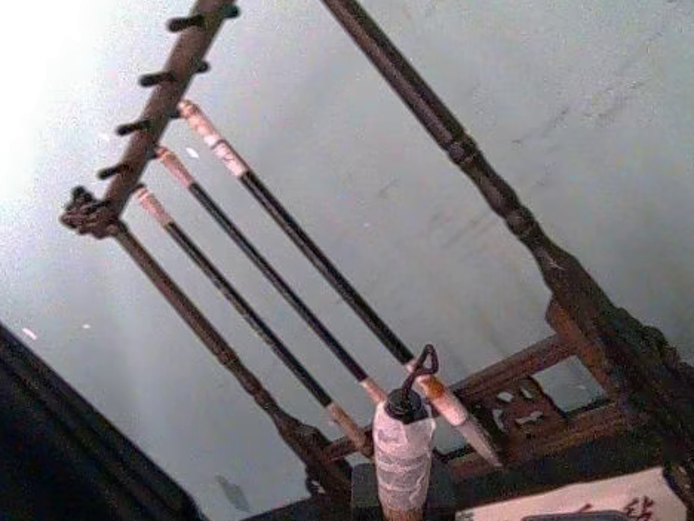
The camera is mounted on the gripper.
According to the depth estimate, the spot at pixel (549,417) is 299mm from the camera.
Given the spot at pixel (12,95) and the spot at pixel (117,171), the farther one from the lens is the spot at pixel (12,95).
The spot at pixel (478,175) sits 257mm from the camera.
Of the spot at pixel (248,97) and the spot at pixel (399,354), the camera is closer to the spot at pixel (399,354).
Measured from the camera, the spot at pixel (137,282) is 704mm away.
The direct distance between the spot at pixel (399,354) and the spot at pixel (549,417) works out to 86mm.
